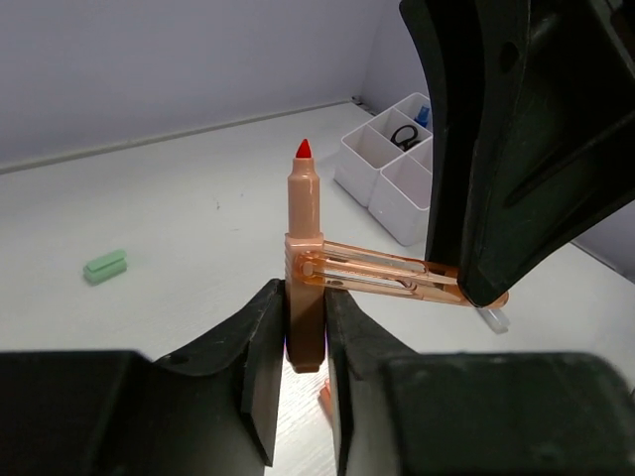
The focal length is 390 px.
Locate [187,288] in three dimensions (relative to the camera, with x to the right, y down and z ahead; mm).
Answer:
(-148, 49, 431)

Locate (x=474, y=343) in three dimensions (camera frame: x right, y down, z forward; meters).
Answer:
(0.179, 0.116, 0.448)

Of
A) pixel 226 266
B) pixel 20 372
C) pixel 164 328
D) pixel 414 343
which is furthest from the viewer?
pixel 226 266

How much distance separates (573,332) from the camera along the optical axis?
49.1cm

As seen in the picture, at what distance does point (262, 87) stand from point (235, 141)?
0.15 m

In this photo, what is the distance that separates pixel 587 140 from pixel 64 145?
2.187ft

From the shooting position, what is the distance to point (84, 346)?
0.36 metres

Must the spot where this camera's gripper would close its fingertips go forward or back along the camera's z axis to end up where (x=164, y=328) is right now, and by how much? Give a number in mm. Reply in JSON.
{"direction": "forward", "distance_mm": 239}

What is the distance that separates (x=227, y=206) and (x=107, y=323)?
22.3 cm

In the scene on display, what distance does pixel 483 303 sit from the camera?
5.27 inches

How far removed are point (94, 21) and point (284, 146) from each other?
322 millimetres

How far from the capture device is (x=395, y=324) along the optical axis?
447 mm

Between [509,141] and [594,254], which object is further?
[594,254]

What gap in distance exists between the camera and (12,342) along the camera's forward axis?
0.35 metres

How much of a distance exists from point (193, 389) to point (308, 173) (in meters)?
0.09

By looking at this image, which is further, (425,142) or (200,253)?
(425,142)

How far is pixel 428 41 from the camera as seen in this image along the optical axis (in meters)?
0.14

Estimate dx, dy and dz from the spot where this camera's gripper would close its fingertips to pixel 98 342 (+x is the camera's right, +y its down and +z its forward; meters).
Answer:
(-0.205, 0.078, 0.216)

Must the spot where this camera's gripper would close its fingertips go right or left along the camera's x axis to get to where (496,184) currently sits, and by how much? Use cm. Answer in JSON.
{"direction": "right", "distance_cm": 6.2}

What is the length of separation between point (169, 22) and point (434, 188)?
1.912 ft

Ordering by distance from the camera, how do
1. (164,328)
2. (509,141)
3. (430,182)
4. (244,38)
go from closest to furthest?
(509,141), (164,328), (430,182), (244,38)

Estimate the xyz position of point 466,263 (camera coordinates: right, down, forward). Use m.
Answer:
(0.050, 0.007, 0.131)

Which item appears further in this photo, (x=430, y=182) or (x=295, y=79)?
(x=295, y=79)

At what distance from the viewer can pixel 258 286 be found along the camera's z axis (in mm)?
452

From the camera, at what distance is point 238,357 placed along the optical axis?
0.239 feet

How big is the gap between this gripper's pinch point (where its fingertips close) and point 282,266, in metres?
0.34

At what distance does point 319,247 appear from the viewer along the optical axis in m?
0.12
